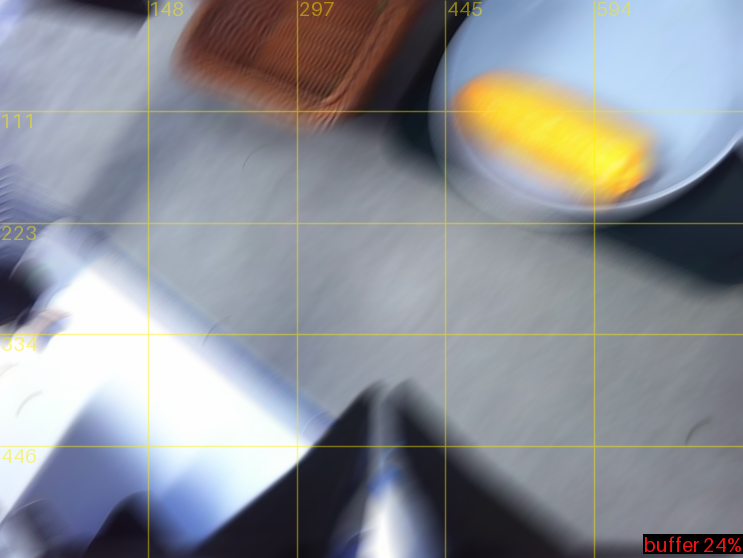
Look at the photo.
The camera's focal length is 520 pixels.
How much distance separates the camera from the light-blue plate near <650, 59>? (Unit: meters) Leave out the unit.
0.343
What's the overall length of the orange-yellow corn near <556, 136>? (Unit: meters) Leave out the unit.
0.135
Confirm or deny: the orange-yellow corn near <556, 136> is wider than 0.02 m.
yes
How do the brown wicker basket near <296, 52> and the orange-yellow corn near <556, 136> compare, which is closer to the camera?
orange-yellow corn
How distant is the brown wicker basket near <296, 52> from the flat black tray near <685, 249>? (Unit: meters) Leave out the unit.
0.350
